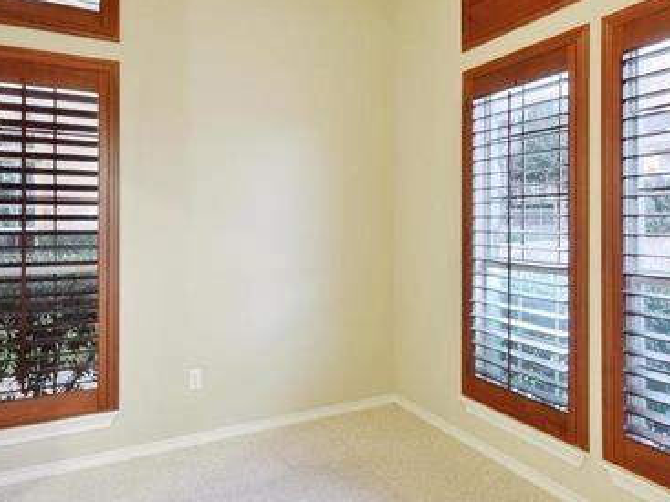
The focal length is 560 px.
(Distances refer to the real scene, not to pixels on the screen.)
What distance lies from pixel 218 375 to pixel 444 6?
8.56 ft

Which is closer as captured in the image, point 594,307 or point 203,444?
point 594,307

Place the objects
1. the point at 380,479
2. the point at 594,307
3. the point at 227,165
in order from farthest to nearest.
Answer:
the point at 227,165, the point at 380,479, the point at 594,307

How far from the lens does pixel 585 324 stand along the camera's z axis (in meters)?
2.39

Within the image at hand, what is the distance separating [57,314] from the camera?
307 centimetres

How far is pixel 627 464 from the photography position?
223 centimetres

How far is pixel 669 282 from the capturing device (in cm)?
199

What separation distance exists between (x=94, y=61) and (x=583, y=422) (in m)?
3.02

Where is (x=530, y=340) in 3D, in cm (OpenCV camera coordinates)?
(98, 44, 274)

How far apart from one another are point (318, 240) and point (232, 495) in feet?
5.10

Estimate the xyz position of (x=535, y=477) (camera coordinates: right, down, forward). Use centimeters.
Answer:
(99, 109, 273)

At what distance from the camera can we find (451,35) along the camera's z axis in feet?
10.5

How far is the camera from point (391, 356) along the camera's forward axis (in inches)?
157

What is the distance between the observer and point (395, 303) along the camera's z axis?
3.94 meters

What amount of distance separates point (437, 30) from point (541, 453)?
8.10 feet

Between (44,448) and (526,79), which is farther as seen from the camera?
(44,448)

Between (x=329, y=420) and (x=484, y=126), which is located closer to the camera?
(x=484, y=126)

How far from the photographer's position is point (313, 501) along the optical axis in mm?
2722

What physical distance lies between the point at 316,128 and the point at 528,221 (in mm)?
1577

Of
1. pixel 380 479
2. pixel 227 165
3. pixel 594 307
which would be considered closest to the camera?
pixel 594 307

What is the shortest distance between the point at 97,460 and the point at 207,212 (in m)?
1.41

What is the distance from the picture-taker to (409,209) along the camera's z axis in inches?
147

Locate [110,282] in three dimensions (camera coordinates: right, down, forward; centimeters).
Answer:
(-117, 15, 317)
